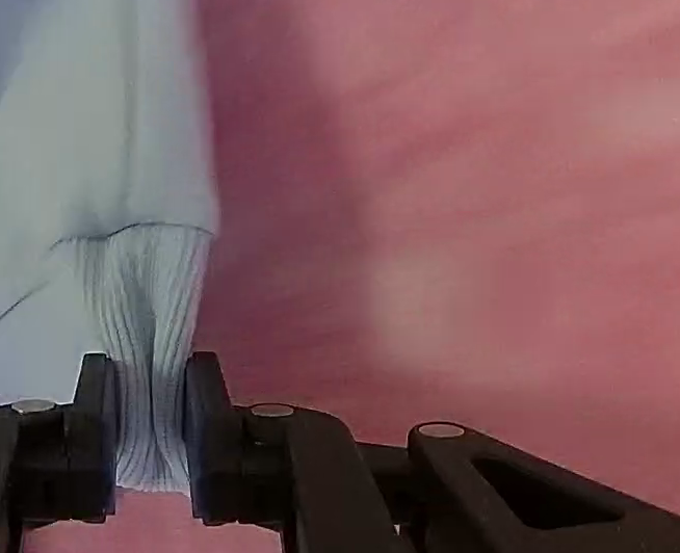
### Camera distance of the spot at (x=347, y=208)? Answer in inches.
About 8.0 in from the camera.

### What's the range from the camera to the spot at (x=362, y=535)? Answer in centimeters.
Its depth is about 7.2 cm.

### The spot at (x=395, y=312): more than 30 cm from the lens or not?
No.

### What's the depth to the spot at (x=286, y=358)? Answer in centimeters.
I'd say 21.2 cm.

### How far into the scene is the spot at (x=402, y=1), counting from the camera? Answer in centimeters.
19.4 cm.

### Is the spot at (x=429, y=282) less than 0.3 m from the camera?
Yes.

